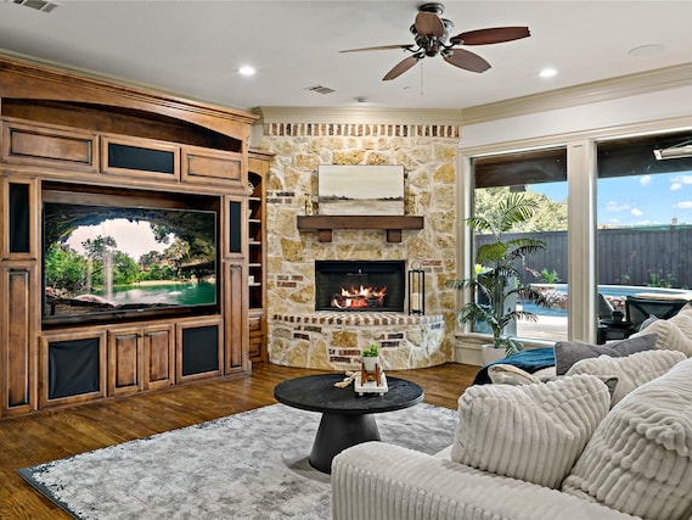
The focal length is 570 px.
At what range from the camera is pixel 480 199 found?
255 inches

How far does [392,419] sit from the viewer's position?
13.4ft

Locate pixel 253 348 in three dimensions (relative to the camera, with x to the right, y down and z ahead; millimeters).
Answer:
(-1010, 969, 6247)

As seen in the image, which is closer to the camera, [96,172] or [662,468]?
[662,468]

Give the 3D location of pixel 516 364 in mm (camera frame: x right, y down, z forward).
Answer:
(915, 563, 3121)

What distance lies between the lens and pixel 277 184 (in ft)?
20.9

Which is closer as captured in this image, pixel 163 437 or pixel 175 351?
pixel 163 437

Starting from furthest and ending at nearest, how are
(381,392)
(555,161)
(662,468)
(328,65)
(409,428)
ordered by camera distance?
(555,161) > (328,65) > (409,428) > (381,392) > (662,468)

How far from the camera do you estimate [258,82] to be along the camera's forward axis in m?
5.34

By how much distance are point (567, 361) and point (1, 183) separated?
12.9ft

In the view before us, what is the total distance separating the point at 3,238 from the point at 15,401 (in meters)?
1.19

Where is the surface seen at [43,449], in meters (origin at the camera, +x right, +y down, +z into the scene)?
(-1.85, 1.16, 3.46)

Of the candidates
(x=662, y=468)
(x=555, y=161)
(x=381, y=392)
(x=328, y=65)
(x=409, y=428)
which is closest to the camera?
(x=662, y=468)

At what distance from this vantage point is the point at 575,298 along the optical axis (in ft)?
18.5

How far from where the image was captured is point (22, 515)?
2586mm

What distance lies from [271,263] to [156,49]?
266 centimetres

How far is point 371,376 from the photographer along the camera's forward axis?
3.28m

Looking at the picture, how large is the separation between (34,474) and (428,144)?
4912mm

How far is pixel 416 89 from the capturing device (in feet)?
18.3

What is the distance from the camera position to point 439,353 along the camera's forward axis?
20.7 feet

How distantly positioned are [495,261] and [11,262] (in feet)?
14.4

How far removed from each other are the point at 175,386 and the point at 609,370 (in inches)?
162

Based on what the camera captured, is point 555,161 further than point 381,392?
Yes
